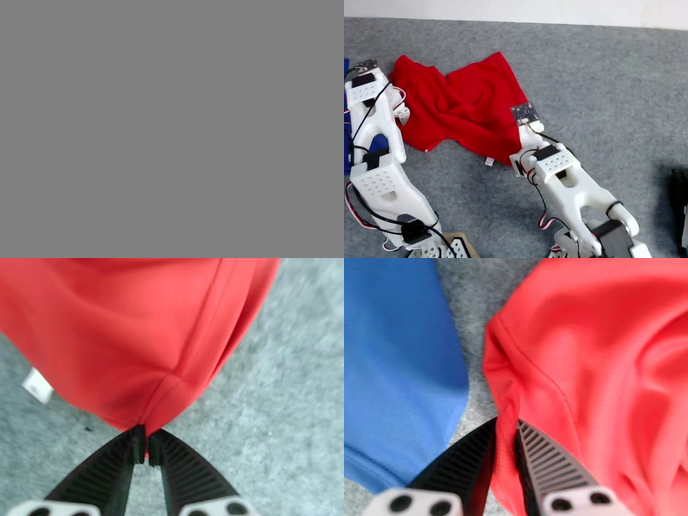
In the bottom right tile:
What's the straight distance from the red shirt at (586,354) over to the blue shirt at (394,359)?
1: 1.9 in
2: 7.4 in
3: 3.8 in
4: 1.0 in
3
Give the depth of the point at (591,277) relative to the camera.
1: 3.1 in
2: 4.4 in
2
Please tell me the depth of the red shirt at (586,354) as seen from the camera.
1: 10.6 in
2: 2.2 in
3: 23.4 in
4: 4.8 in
4
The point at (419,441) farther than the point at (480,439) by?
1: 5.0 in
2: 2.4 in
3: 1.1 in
3
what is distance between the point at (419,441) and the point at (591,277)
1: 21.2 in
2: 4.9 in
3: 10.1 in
2
